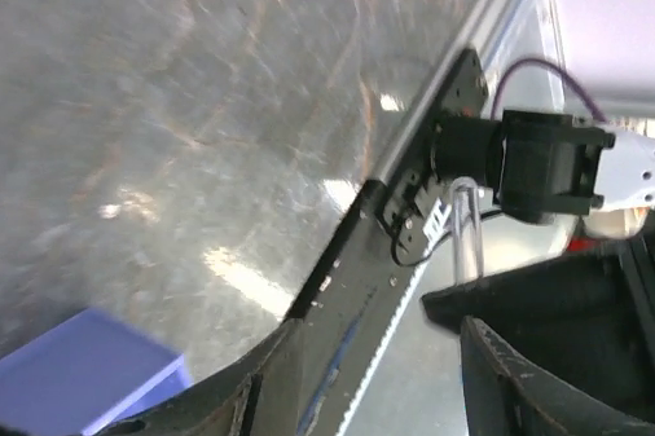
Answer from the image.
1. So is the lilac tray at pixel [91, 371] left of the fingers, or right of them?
Left
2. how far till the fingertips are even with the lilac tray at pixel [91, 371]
Around 0.017 m
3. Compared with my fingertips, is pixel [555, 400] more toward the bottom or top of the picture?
Bottom
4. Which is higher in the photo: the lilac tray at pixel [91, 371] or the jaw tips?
The jaw tips
